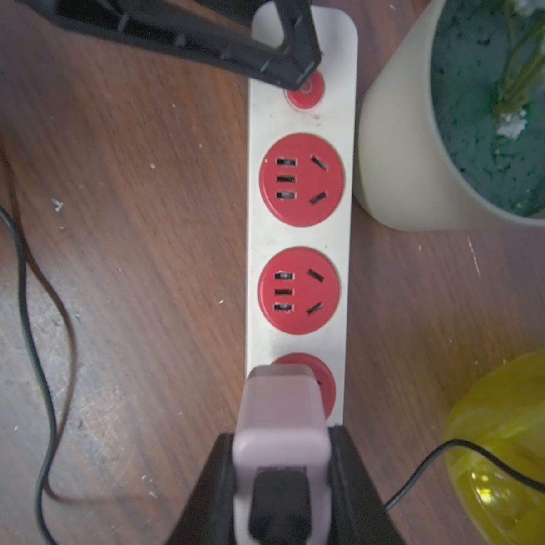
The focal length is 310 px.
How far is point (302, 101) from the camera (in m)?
0.121
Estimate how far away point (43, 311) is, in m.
0.155
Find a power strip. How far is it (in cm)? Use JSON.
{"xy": [301, 167], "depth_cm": 12.5}
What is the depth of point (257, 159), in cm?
12.5
